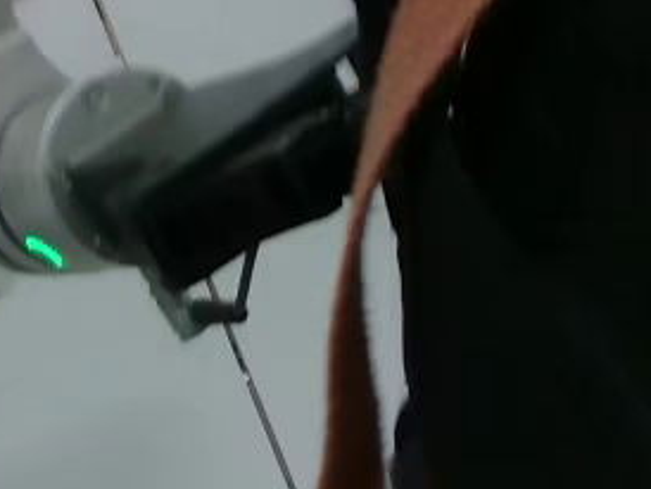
Query: From where this photo was taken, how far away is the spot at pixel x=272, y=442 (cm)? Just the number.
Result: 78.4
Query: depth from camera for the spot at pixel x=307, y=362
Measure in cm. Just the number.
Result: 77.9
Query: What's the spatial distance between the spot at pixel x=55, y=364 and the spot at pixel x=105, y=326 (cm)? Just the number.
Result: 3.3
Query: Please estimate how far the spot at pixel x=293, y=300 lies from the spot at pixel x=146, y=454. Measure in cm. Just the number.
Result: 11.6
Query: What depth does the camera see the spot at pixel x=236, y=407 at (cm)? Just the number.
Result: 77.8
